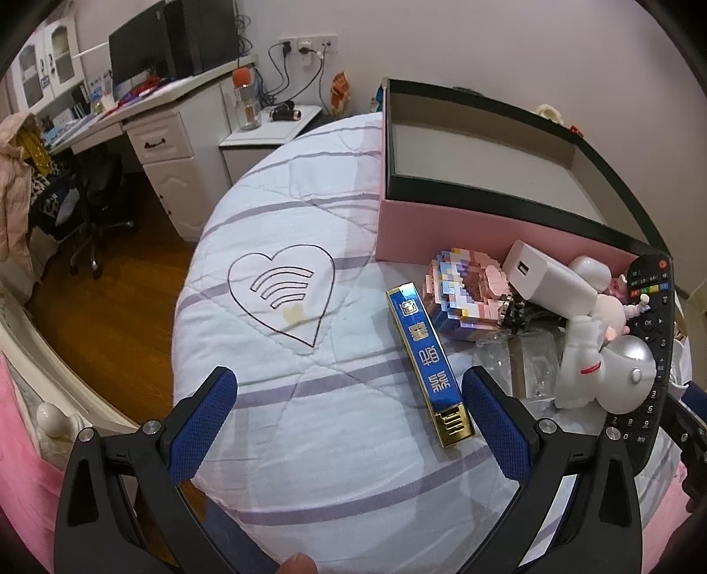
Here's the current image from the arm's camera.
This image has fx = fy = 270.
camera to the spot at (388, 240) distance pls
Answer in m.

About 0.150 metres.

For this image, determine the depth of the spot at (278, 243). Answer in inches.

About 6.5 inches.

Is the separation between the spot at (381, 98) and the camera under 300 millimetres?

Nope.

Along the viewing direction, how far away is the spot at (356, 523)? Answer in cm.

About 8.4 centimetres.

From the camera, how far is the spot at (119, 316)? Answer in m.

About 0.939 metres.

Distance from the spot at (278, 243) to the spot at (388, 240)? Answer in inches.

About 2.7 inches.

